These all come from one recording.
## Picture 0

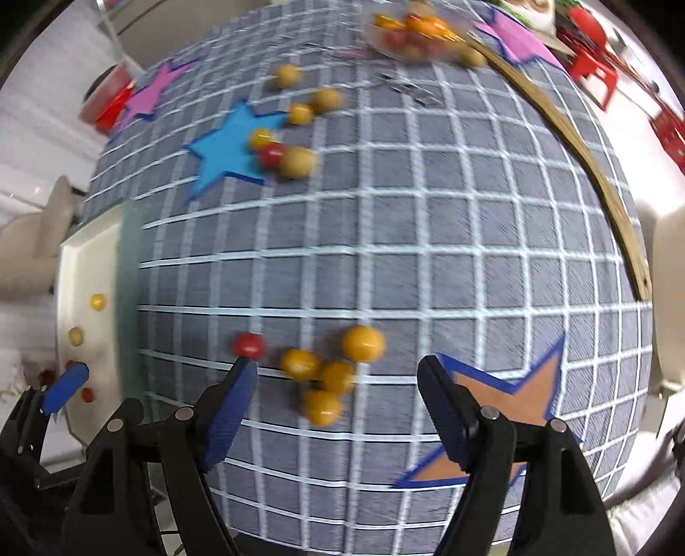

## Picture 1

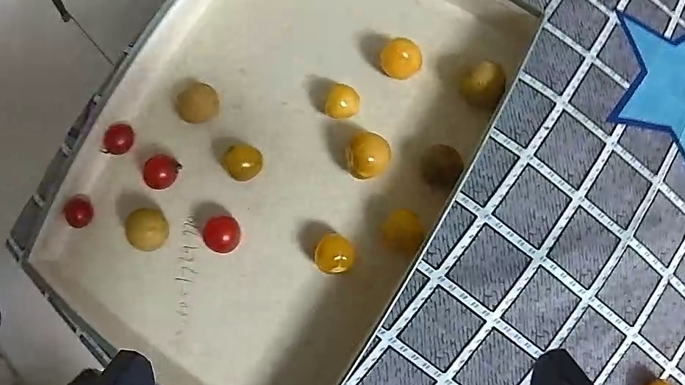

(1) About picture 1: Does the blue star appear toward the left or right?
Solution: Right.
